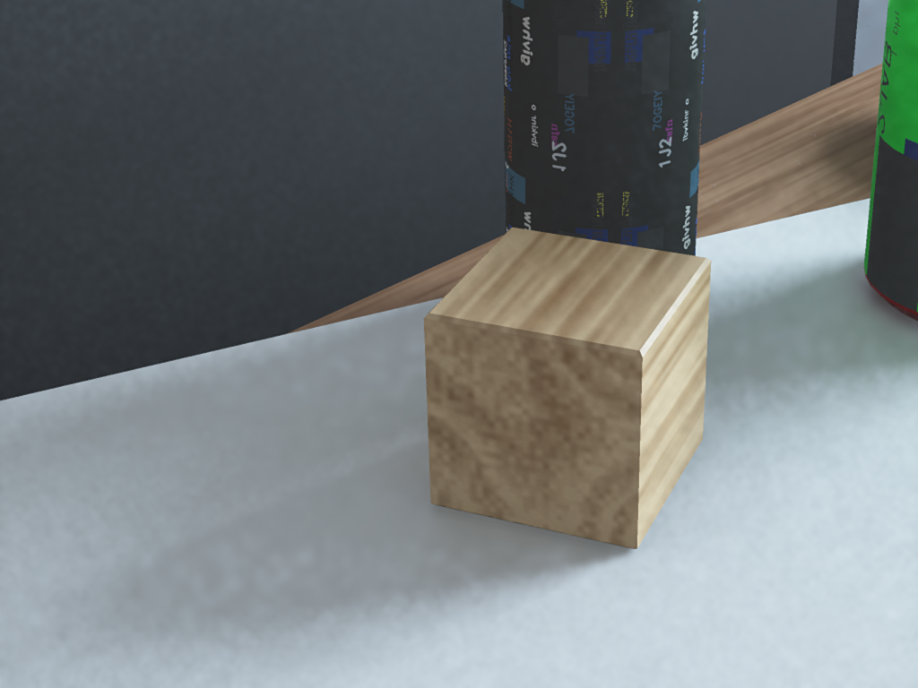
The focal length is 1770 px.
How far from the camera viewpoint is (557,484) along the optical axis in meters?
0.384

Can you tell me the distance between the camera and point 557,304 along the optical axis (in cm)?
38.1

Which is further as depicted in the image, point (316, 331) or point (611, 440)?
point (316, 331)

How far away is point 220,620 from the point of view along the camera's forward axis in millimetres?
366

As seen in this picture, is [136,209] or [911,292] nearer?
[911,292]

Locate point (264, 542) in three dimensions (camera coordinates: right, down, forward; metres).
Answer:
(-0.043, 0.044, 0.391)

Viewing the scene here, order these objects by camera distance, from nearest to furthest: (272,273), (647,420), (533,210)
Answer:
(647,420) < (533,210) < (272,273)

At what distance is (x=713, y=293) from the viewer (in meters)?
0.493

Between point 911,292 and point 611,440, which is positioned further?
point 911,292

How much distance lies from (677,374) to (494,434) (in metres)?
0.043

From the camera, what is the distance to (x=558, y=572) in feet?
1.240

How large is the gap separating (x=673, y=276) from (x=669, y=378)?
0.078 feet

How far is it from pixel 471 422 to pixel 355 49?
566mm

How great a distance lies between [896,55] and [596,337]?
0.457 ft

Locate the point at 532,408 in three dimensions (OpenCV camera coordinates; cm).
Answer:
(1.6, 1.4, 37.8)

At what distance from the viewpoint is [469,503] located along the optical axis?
397 mm

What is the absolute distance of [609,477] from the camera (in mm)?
378

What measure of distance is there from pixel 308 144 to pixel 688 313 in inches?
21.85

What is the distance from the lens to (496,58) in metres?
1.004

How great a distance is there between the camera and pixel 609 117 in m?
0.439

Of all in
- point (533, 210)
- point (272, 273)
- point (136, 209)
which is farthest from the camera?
point (272, 273)

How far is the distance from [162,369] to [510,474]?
4.62 inches

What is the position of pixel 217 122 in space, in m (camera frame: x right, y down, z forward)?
(-0.119, -0.109, 0.871)
